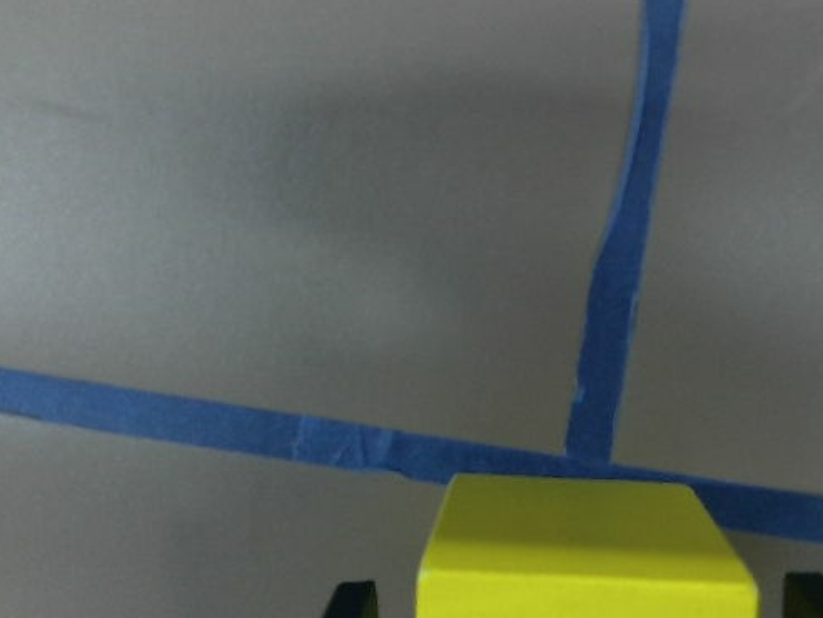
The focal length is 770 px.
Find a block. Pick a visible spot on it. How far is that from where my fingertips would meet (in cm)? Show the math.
Where the fingertips would meet: at (576, 604), depth ~ 16.0 cm
Block: at (581, 600), depth ~ 11.6 cm
Ahead = object depth - fingertip depth = 11.6 - 16.0 = -4.4 cm
Right of the fingertips ~ -0.3 cm
Down from the fingertips ~ -1.7 cm
Straight-line distance = sqrt(ahead**2 + right**2 + down**2) = sqrt((-4.4)**2 + (-0.3)**2 + (-1.7)**2) = 4.7 cm
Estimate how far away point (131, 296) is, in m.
0.162
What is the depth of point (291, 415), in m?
0.164
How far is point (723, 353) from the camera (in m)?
0.162
